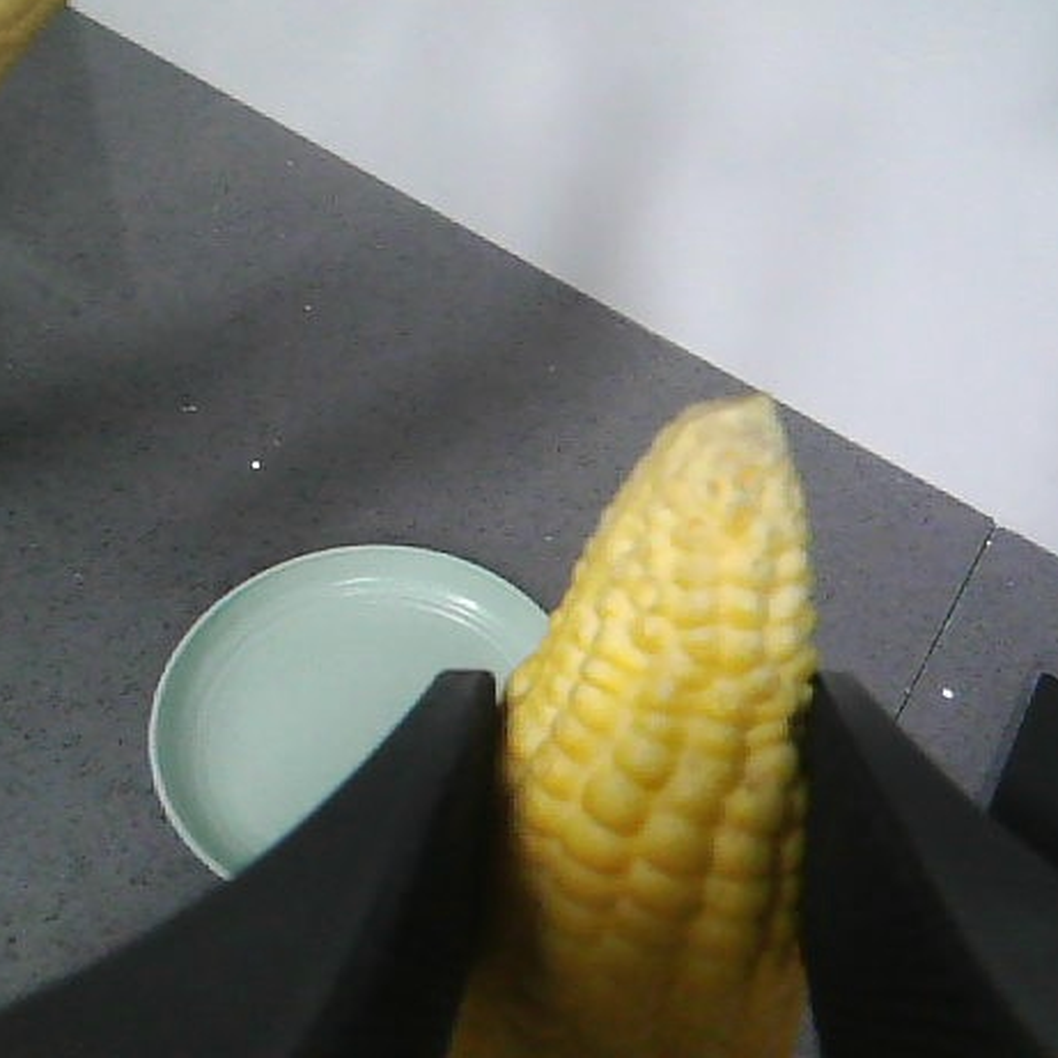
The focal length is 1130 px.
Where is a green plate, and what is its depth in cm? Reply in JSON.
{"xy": [297, 694], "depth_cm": 54.9}
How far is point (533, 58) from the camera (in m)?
0.750
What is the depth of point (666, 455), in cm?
12.2
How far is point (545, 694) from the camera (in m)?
0.116
